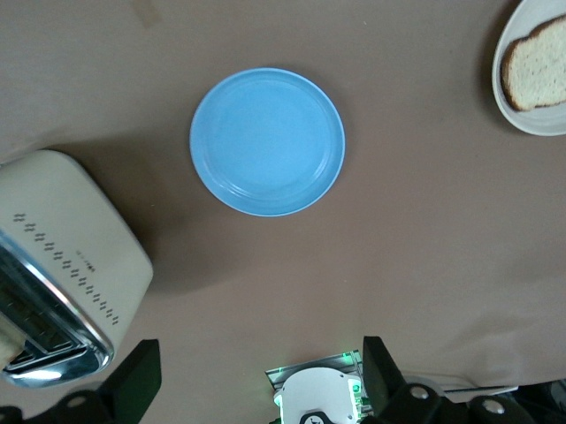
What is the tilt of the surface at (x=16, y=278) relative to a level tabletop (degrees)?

6

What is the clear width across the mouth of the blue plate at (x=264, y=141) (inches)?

7

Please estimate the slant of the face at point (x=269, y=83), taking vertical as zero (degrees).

77

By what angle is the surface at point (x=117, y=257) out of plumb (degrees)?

1

